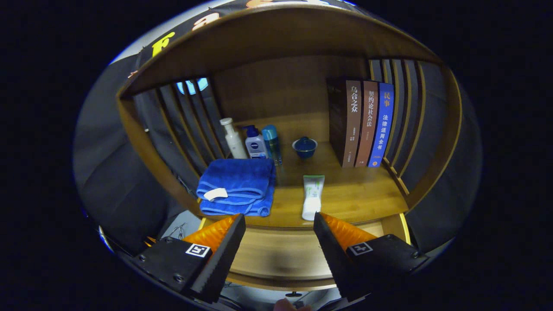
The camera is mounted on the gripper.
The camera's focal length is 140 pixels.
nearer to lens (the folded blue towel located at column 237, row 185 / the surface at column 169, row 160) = folded blue towel located at column 237, row 185
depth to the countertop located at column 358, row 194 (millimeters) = 297
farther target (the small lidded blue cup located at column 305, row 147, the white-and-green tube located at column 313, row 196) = small lidded blue cup
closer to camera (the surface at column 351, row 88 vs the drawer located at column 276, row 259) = surface at column 351, row 88
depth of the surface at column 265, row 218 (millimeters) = 289
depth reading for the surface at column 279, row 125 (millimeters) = 486
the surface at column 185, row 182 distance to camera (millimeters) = 1160
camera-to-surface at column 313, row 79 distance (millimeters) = 359
